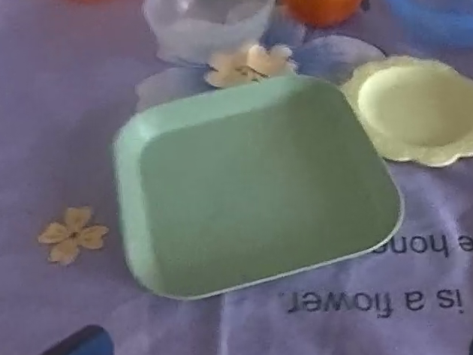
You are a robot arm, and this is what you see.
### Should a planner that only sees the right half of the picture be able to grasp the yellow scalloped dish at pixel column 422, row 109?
yes

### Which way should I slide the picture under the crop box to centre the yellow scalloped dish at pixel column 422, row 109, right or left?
left

